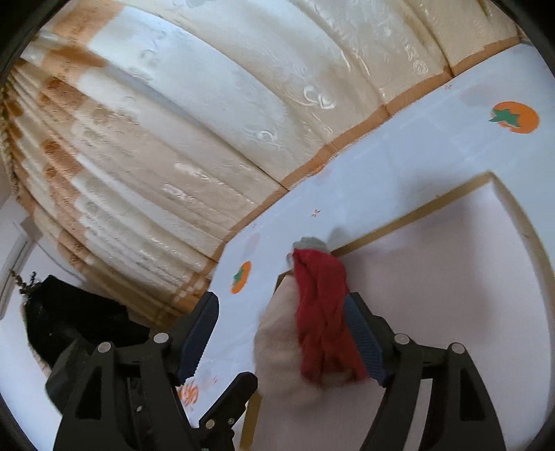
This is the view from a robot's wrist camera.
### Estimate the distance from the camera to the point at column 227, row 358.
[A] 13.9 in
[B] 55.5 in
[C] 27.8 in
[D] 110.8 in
A

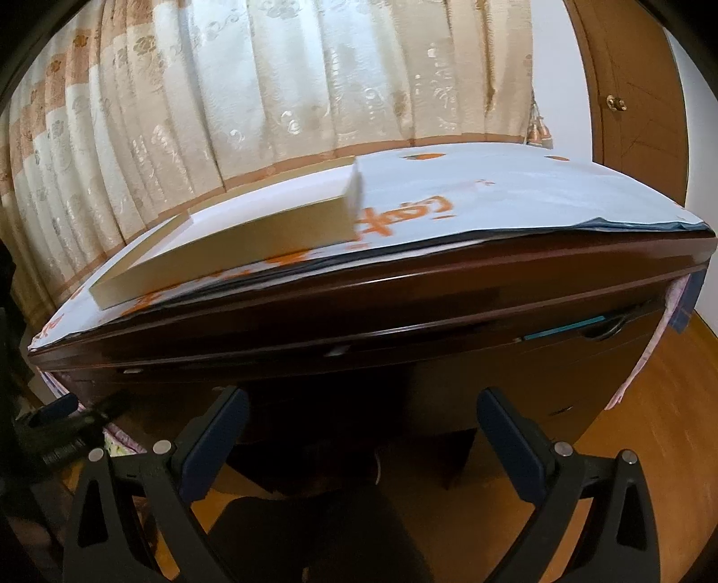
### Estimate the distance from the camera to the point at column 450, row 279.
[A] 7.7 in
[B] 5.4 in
B

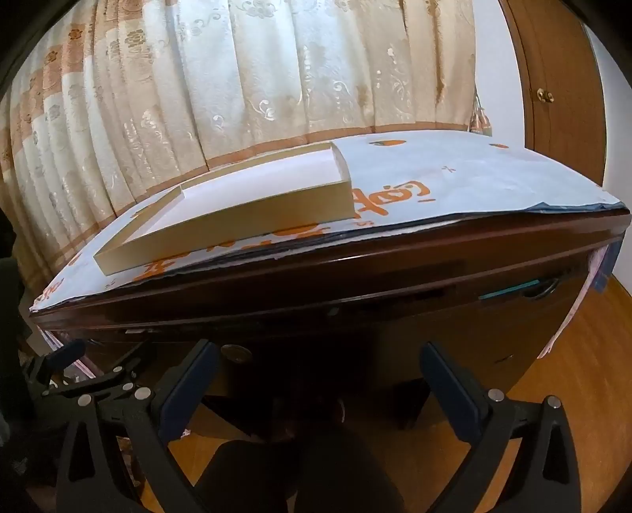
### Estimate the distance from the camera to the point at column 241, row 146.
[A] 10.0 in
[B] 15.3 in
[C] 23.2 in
C

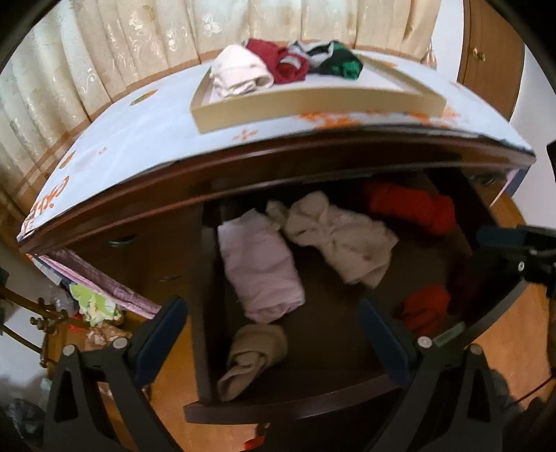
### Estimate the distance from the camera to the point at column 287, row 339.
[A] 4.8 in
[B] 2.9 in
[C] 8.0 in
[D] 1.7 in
C

